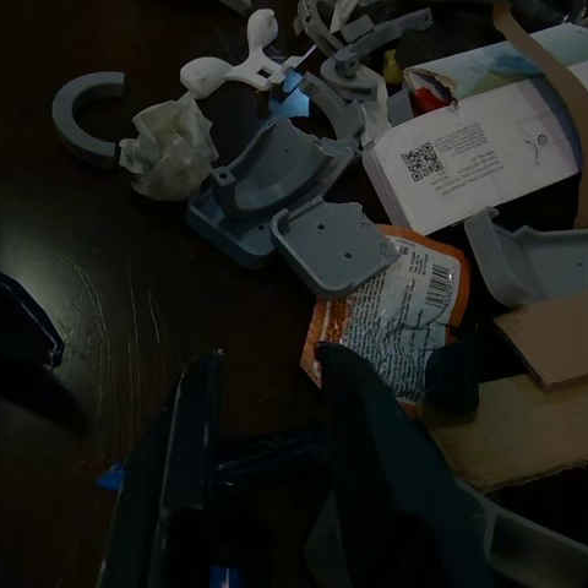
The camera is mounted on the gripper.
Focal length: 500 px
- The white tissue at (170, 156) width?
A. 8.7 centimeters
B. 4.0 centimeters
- B
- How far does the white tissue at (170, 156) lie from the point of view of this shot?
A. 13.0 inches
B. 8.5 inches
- B
